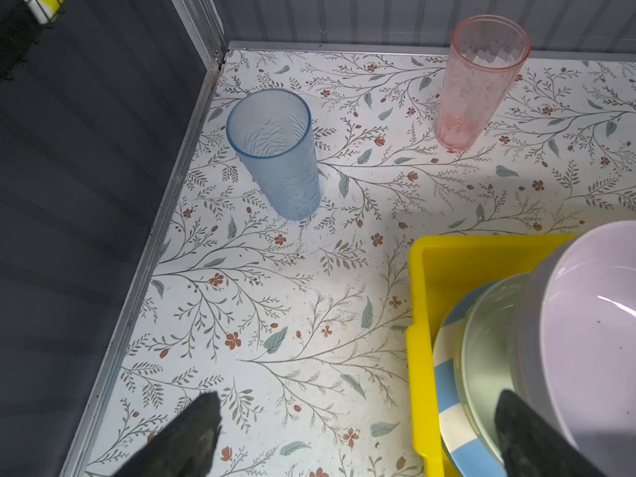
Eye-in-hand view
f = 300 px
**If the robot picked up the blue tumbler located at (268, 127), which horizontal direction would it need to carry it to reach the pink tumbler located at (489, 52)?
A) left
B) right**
B

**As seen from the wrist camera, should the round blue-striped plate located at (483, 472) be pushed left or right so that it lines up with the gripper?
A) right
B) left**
B

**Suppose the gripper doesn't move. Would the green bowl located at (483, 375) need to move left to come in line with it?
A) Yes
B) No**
A

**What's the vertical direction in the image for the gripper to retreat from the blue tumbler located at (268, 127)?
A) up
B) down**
B

